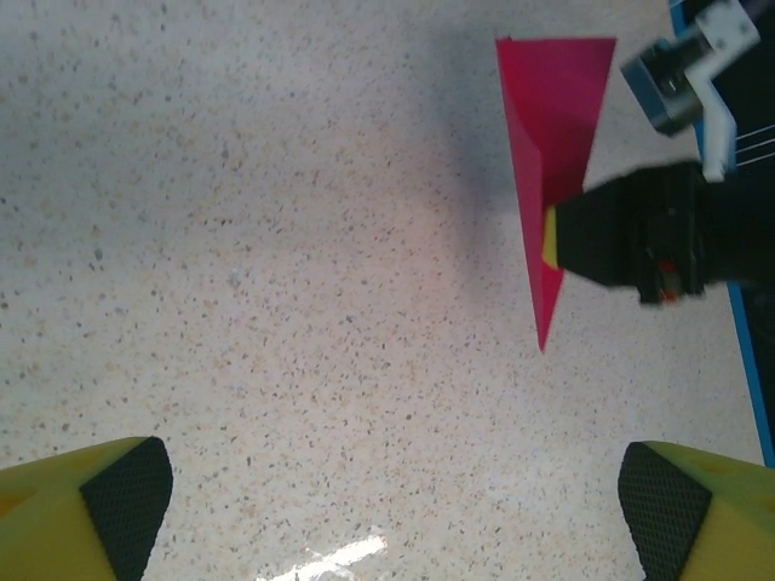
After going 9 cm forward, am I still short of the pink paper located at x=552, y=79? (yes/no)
Yes.
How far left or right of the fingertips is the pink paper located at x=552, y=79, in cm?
The horizontal offset in the image from the tool tip to the pink paper located at x=552, y=79 is 9 cm right.
